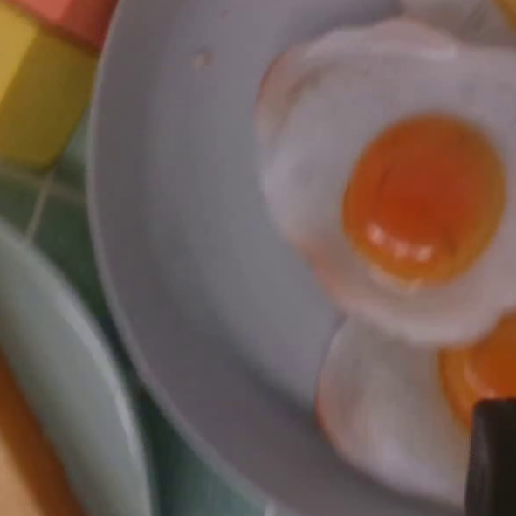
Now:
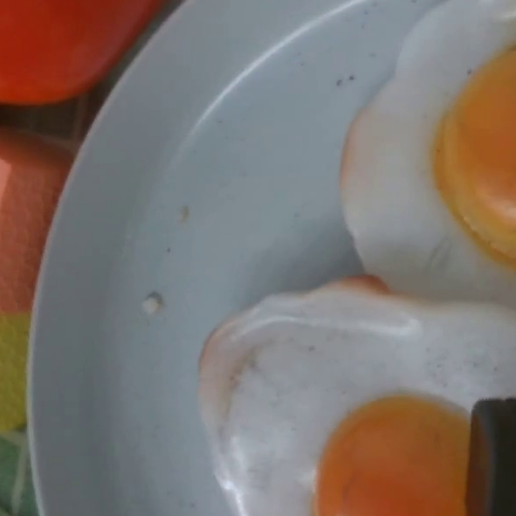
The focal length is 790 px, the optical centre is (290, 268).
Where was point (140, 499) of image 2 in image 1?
[177, 218]
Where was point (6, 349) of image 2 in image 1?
[64, 77]
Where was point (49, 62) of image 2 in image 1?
out of view
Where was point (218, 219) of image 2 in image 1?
out of view
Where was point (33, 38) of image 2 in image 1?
out of view
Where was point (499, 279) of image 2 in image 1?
out of view
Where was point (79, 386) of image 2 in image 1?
[134, 114]
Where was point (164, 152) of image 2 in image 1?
out of view
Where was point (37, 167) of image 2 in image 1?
out of view
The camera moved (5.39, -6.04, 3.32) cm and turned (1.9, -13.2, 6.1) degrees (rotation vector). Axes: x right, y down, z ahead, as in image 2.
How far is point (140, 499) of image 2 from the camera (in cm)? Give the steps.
Same point in image 1: (177, 218)
Lens distortion: small
With the camera's turn undone = (177, 218) rotated by (-1.9, 13.2, -6.1) degrees = (356, 247)
Disparity in y = 247 - 499 = -252 px
Pixels from centre = 247 - 268 = -21 px
Depth = (focal length * move down - pixels from centre * move ahead) / disparity = (790 * (-6.04) - (-21) * 3.32) / (-252) = (-4771.6 - (-69.72)) / (-252) = -4701.88 / (-252) = 18.7 cm
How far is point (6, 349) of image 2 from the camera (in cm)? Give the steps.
Same point in image 1: (64, 77)
Lens distortion: small
With the camera's turn undone = (64, 77) rotated by (-1.9, 13.2, -6.1) degrees = (236, 126)
Disparity in x = 236 - 6 = 230 px
Pixels from centre = 236 - 290 = -54 px
Depth = (focal length * move right - pixels from centre * move ahead) / disparity = (790 * 5.39 - (-54) * 3.32) / 230 = (4258.1 - (-179.28)) / 230 = 4437.38 / 230 = 19.3 cm
